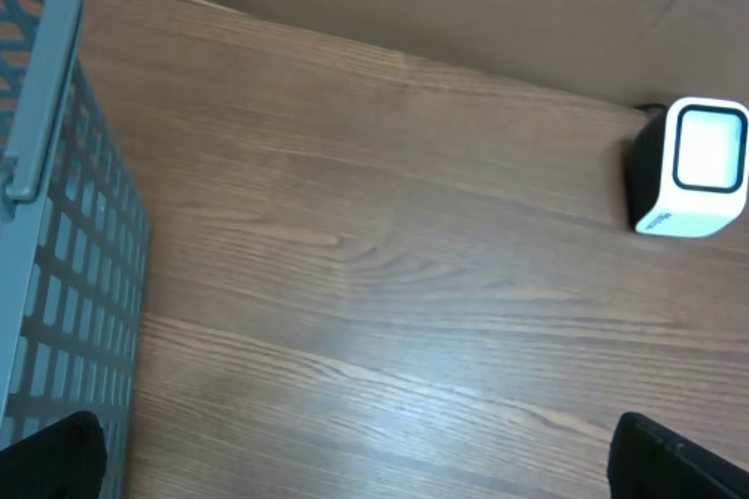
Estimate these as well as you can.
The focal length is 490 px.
How far are the gripper fingertips from the grey basket at (11, 224)?
=> Close to 19.3 cm.
